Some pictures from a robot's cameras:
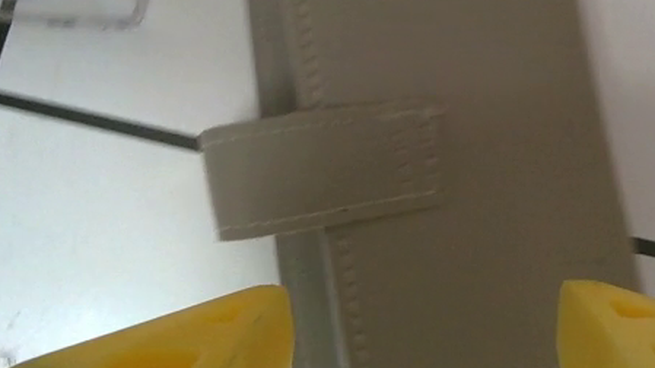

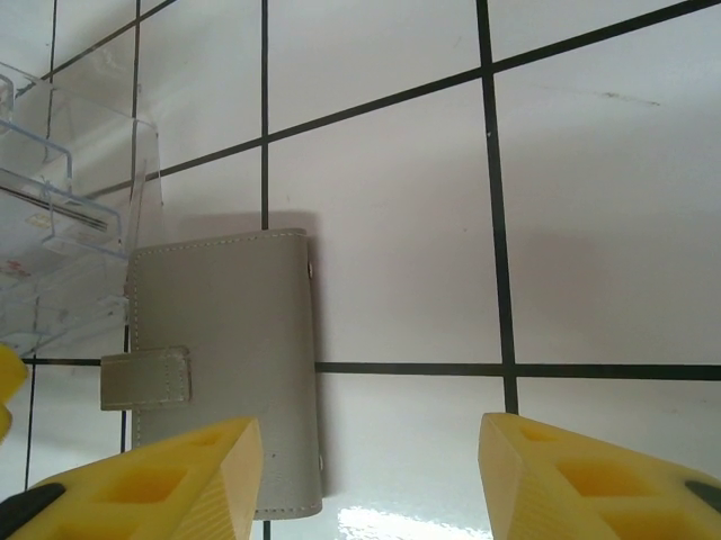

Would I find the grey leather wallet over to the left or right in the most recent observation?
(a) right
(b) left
b
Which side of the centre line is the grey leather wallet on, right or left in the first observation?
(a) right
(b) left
a
